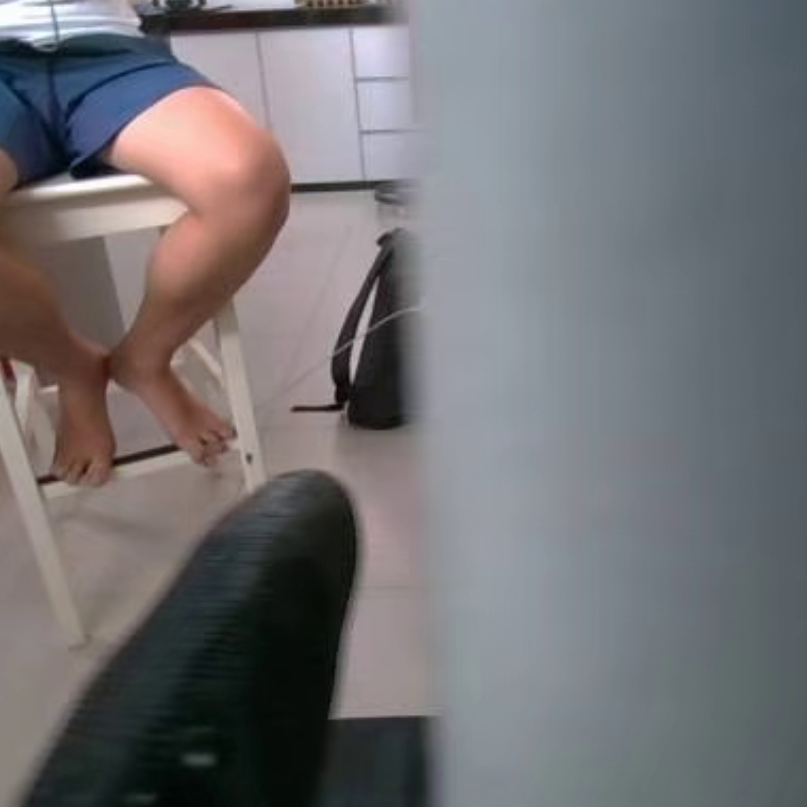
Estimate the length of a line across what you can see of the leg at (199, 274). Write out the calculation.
True size ~ 50.5 cm
Opposite edges: (198, 88), (202, 462)
Size in the image = sqrt((202 - 198)**2 + (462 - 88)**2) = 374 px
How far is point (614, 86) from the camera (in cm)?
7.6
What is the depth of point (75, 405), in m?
1.140
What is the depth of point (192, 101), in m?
1.020
